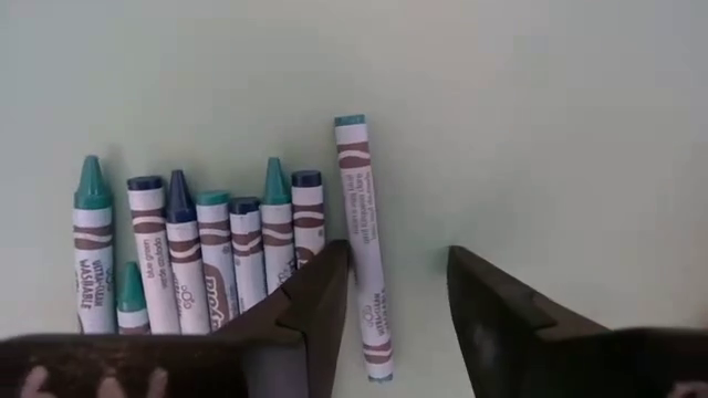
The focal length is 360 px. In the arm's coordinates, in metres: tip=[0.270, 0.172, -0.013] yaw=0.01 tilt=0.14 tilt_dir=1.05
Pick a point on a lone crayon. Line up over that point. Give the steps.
Lone crayon: at (364, 245)
Where the gripper would land: (395, 261)
Gap right in the picture ≈ -0.010 m
Gap up in the picture ≈ 0.007 m
Picture right, in the arm's axes = (cos(yaw), sin(yaw)) = (cos(0.01), sin(0.01)) = (1.000, 0.010)
Picture up, in the arm's axes = (-sin(yaw), cos(yaw)) = (-0.010, 1.000)
Move = gap right * picture right + gap up * picture up = -0.010 * (1.000, 0.010) + 0.007 * (-0.010, 1.000) = (-0.010, 0.007) m
New position = tip + move = (0.270, 0.172) + (-0.010, 0.007) = (0.260, 0.179) m
Length of the move = sqrt((-0.010)^2 + 0.007^2) = 0.012 m
Lined up already (within 0.02 m)? 0.012 < 0.02, so yes
